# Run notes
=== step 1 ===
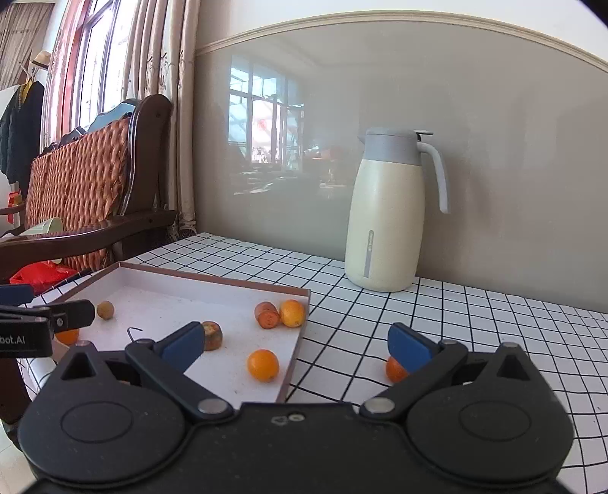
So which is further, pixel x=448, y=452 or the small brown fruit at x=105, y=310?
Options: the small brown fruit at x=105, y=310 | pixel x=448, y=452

the small brown fruit at x=105, y=310

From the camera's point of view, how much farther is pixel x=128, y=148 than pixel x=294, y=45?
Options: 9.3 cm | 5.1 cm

9.3 cm

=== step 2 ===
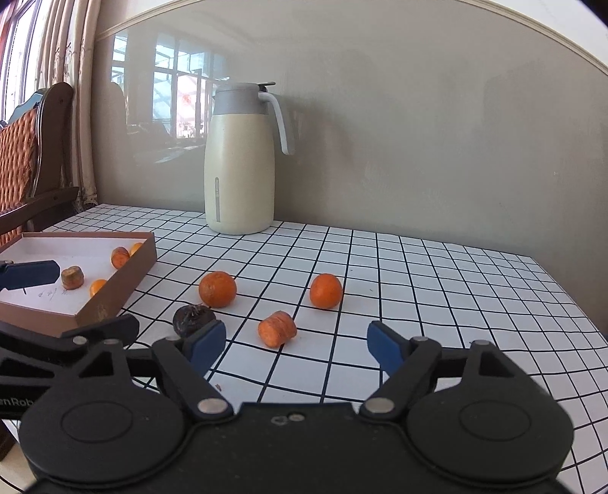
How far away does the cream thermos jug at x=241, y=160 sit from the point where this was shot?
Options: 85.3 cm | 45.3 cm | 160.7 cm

45.3 cm

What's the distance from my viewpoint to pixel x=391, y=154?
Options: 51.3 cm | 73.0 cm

51.3 cm

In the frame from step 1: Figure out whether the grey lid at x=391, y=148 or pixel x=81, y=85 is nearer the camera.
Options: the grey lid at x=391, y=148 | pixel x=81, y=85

the grey lid at x=391, y=148

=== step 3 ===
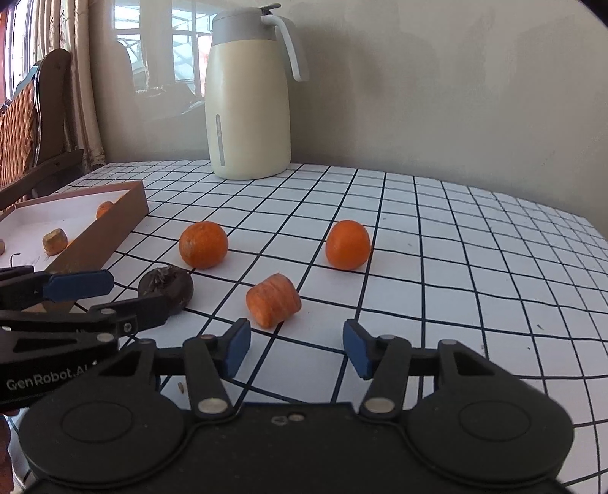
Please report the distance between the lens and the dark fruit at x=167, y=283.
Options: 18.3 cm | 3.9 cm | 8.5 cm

18.3 cm

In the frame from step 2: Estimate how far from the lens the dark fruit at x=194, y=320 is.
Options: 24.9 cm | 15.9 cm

24.9 cm

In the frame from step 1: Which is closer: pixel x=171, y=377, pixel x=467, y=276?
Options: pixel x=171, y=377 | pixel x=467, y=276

pixel x=171, y=377

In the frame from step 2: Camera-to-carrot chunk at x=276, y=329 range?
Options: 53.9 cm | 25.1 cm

25.1 cm

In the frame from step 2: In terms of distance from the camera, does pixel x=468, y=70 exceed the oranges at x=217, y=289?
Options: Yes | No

Yes

